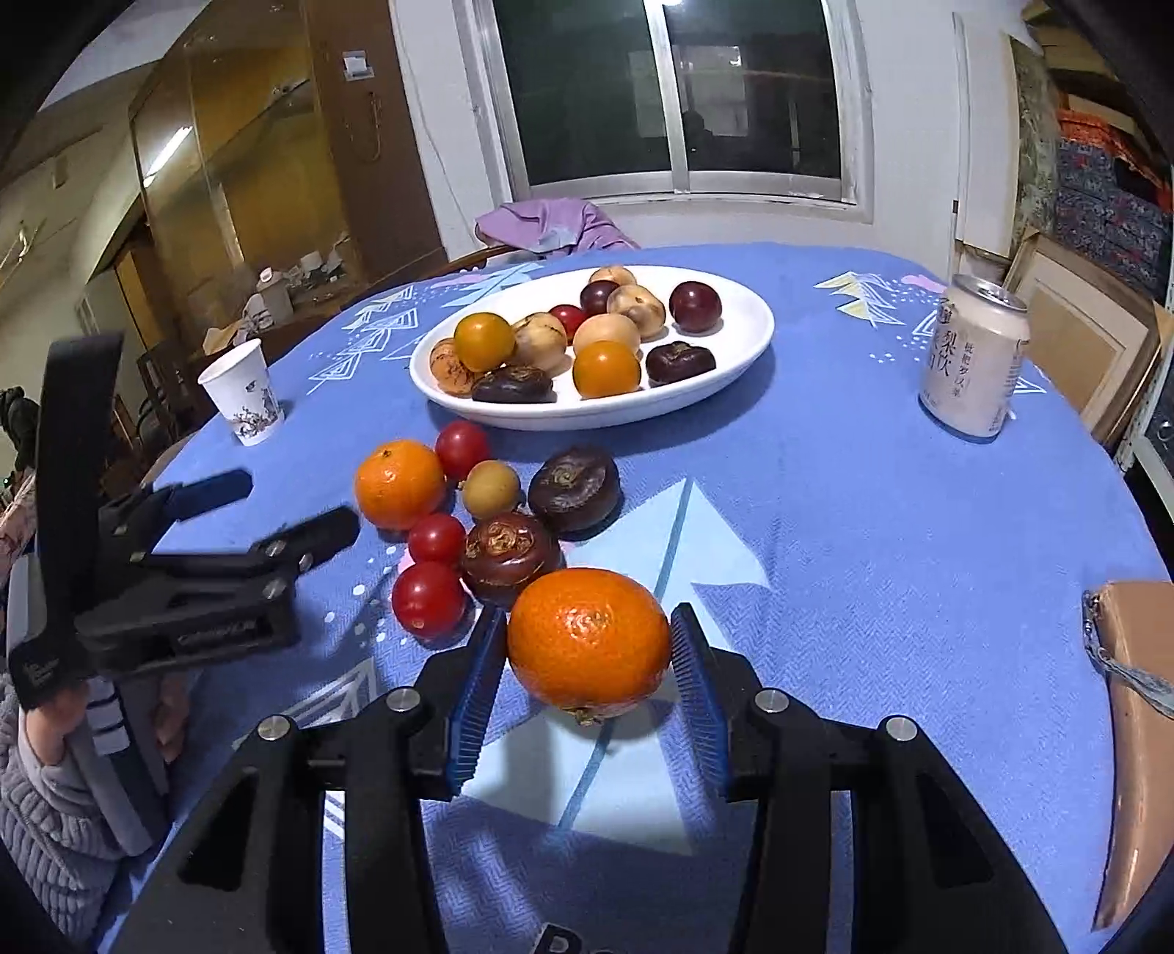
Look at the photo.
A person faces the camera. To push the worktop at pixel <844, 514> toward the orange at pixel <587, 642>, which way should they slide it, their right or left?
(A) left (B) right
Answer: (B)
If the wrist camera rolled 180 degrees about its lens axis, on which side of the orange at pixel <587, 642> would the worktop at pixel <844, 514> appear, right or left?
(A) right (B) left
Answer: (B)
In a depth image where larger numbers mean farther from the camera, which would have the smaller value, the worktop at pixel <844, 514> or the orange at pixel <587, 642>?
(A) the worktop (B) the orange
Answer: (B)
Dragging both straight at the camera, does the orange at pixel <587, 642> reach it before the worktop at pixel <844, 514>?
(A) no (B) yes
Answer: (B)
